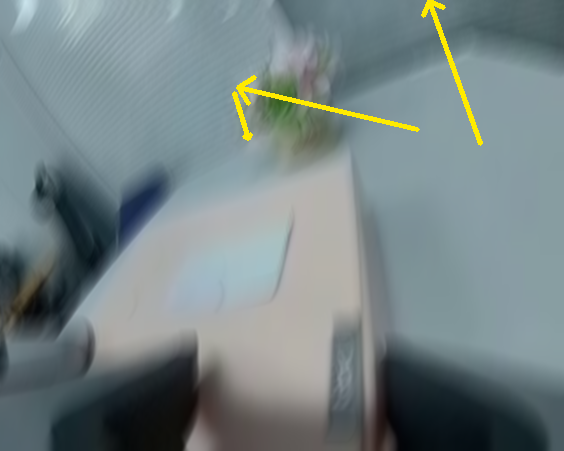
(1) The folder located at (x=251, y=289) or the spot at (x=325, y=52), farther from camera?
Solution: The spot at (x=325, y=52)
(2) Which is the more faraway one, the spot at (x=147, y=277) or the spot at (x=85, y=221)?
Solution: The spot at (x=85, y=221)
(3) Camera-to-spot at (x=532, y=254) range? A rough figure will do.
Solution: 13cm
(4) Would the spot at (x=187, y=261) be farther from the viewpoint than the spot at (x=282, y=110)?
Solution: No
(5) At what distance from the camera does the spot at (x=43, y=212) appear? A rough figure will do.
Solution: 136cm
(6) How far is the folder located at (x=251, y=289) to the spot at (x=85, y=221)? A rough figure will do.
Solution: 160cm
